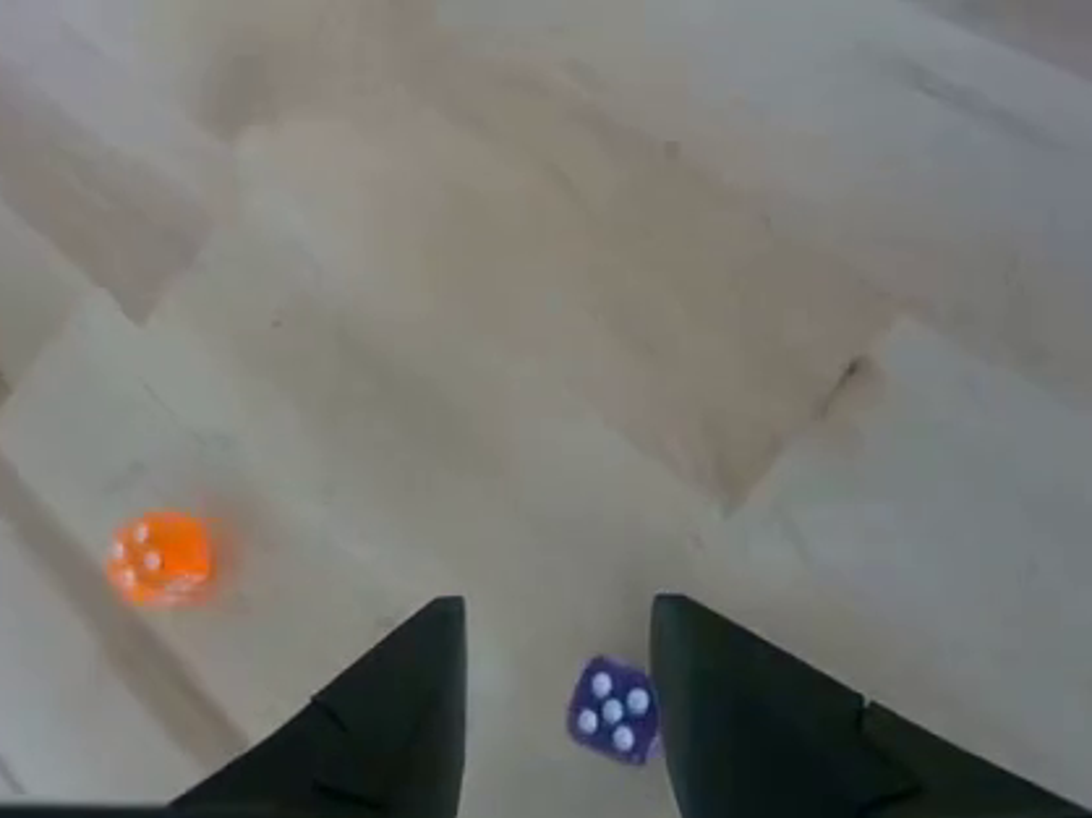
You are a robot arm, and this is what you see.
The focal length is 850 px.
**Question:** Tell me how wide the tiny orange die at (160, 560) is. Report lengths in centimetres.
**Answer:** About 2.1 cm.

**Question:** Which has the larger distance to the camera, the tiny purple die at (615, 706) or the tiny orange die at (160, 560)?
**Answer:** The tiny orange die.

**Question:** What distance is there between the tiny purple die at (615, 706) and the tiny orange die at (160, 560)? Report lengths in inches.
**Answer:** About 3.4 in.

